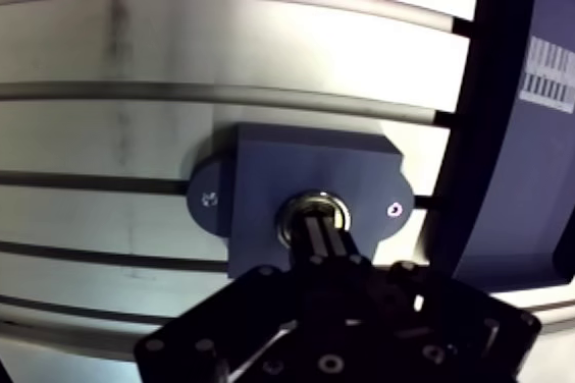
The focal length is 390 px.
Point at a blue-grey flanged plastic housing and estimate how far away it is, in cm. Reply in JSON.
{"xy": [303, 163], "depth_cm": 16.5}
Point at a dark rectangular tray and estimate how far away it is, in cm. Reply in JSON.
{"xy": [522, 173], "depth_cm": 19.3}
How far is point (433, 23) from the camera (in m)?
0.164
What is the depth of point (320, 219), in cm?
17.0
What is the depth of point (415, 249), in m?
0.222
